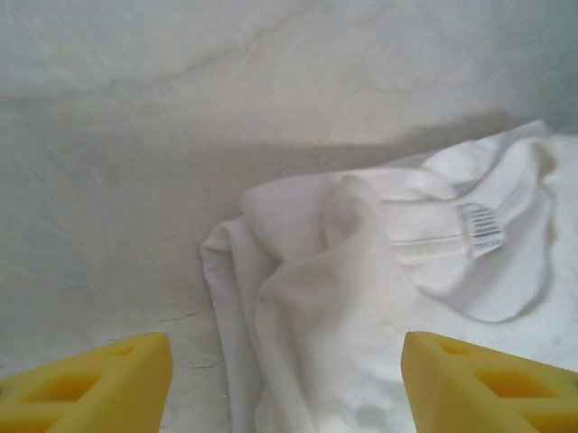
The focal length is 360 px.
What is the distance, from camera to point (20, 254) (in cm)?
12.9

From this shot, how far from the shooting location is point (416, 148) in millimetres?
225

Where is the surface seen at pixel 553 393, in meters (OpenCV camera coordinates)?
(0.048, 0.031, 0.062)

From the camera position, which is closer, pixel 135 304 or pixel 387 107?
pixel 135 304

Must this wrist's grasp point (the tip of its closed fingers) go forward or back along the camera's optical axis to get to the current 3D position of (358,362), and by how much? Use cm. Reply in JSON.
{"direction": "forward", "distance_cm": 3.7}

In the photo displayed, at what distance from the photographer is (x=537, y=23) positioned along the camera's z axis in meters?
0.320

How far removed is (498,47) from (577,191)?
139 millimetres

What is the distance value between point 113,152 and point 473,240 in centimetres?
17.2

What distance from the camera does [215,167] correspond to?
0.166 meters

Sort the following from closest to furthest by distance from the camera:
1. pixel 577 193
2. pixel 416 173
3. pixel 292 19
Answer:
1. pixel 416 173
2. pixel 292 19
3. pixel 577 193

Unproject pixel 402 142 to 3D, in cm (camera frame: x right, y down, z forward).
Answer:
(7.4, -4.7, 22.0)

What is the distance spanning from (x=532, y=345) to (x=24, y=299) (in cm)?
22.5

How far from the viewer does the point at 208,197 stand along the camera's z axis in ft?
0.533

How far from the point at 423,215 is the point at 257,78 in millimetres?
108

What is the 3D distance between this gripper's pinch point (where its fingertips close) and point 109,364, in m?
0.042

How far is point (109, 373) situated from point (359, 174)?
12.7 centimetres

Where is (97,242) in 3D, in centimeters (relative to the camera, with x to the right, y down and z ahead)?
(-7.4, 1.0, 14.0)

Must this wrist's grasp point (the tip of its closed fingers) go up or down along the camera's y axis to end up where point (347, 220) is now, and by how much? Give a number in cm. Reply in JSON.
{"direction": "up", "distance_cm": 3.4}

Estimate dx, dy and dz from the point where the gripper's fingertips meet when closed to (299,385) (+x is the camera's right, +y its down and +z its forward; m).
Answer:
(0.005, 0.025, 0.034)

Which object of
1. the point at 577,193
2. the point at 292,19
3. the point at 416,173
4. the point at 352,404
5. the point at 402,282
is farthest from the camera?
the point at 577,193

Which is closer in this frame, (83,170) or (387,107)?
(83,170)

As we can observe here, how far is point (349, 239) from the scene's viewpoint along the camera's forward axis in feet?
0.453

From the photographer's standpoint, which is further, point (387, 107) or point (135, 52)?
point (387, 107)

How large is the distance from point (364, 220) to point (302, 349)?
55 mm

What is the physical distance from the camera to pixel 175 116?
16.3cm

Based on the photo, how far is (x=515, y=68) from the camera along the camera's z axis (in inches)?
11.49

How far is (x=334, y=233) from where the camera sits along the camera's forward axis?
0.474 feet
